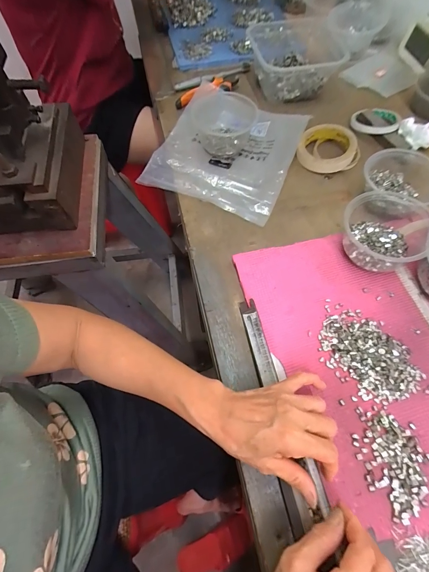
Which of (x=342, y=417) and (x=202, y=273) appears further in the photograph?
(x=202, y=273)

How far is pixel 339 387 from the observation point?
13.36 inches

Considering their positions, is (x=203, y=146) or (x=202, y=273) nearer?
(x=202, y=273)

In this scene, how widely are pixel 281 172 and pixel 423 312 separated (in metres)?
0.303

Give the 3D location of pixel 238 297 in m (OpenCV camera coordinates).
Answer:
(0.034, 0.017, 0.406)

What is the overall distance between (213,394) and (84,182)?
0.474 m

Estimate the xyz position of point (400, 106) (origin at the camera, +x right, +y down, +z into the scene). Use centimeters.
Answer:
(38.7, -37.3, 59.2)

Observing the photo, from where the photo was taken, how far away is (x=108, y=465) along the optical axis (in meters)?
0.404

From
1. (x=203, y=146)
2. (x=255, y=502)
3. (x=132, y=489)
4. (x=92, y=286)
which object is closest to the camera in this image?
(x=255, y=502)

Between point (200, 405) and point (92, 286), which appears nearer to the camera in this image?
point (200, 405)

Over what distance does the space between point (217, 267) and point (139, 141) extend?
25.49 inches

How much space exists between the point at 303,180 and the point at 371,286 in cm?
22.2

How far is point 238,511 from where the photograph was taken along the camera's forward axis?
82.9cm

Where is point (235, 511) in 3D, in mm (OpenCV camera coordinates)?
(61, 657, 830)

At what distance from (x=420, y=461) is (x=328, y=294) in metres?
0.205

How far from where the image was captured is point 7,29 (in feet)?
2.263

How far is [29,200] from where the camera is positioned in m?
0.433

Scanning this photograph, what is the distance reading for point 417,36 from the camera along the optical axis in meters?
0.613

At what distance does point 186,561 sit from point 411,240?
0.981 metres

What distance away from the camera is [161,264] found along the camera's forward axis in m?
1.130

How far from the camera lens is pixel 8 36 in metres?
0.702

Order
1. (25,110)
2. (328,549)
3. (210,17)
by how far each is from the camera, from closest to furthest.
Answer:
(328,549)
(25,110)
(210,17)

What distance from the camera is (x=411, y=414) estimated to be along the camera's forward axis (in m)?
0.325
